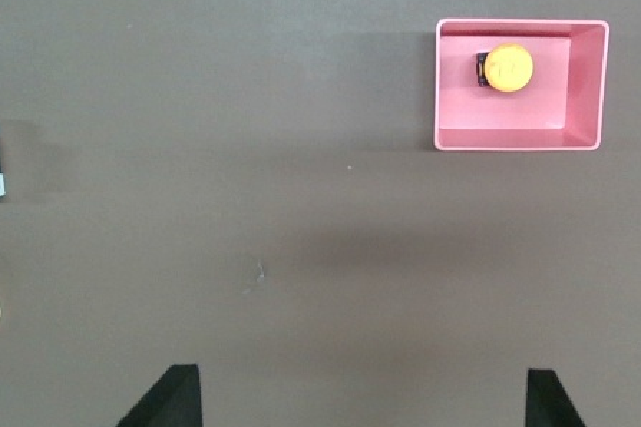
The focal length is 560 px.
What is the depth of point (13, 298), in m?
0.552
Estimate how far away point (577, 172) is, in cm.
55.6
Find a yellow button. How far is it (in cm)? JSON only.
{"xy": [508, 63], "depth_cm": 44.4}
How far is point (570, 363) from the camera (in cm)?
60.1
